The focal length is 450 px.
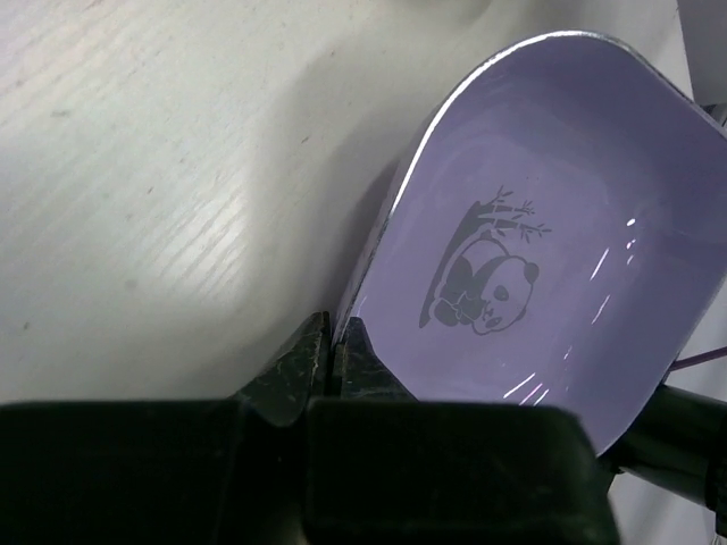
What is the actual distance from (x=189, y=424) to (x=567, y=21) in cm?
25.3

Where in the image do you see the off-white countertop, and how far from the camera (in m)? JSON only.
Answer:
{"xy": [136, 170], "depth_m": 0.110}

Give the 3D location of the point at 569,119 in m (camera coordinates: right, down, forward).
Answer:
(0.076, -0.055, 0.156)

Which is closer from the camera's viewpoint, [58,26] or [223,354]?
[58,26]

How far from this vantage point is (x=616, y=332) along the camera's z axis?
19.6cm

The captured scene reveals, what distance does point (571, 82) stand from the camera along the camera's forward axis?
141mm

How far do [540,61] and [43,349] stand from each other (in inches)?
6.04

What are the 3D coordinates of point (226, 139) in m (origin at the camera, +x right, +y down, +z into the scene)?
(-0.035, -0.038, 0.122)

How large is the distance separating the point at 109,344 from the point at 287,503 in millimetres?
73

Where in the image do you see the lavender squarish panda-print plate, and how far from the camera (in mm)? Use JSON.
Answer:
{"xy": [534, 273], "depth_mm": 182}

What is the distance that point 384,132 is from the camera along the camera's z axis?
6.10 inches

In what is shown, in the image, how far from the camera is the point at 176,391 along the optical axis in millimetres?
123

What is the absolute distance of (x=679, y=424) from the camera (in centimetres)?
25.9

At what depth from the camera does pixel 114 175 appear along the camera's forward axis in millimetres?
107

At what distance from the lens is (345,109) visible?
144mm

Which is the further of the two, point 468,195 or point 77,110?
point 468,195

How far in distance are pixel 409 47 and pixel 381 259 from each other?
0.250 feet

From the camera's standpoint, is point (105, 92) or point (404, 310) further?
point (404, 310)

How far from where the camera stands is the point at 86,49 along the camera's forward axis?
0.329 feet
